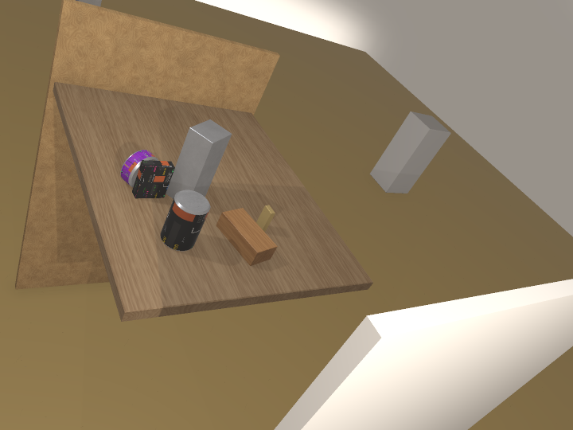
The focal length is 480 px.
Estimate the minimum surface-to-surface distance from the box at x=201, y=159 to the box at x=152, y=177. roughly 0.9 cm
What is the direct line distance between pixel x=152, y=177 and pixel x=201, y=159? roughly 11.4 cm
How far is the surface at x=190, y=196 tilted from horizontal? roughly 0°
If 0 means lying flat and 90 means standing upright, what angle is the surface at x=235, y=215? roughly 0°
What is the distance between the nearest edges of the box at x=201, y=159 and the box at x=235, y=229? roughly 7.8 cm
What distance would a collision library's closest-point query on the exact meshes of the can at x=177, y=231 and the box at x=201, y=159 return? roughly 7.6 cm
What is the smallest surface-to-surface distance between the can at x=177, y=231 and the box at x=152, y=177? roughly 9.5 cm
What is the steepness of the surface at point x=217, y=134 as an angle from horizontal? roughly 0°
